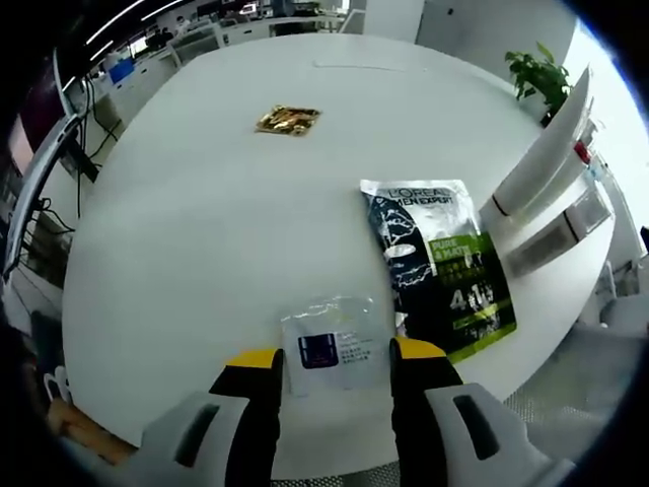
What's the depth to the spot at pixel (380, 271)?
5.7 inches
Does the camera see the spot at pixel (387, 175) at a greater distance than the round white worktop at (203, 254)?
yep
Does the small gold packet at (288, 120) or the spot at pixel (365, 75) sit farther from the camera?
the spot at pixel (365, 75)
